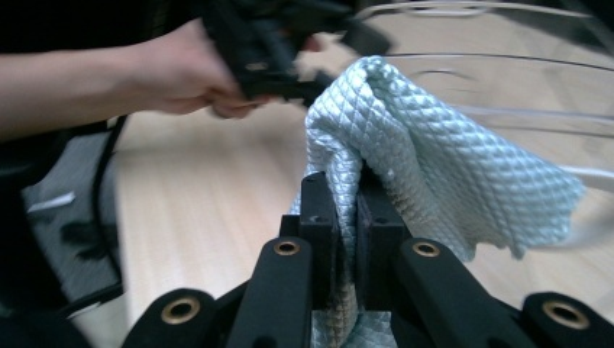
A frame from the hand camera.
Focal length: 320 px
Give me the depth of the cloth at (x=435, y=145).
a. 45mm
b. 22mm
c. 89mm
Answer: c
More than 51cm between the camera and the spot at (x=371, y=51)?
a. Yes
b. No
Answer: b
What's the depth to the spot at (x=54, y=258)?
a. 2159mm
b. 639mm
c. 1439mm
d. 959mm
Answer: d
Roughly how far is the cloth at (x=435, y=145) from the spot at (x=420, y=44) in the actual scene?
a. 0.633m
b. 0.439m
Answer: b
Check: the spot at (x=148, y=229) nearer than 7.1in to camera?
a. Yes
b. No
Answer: b
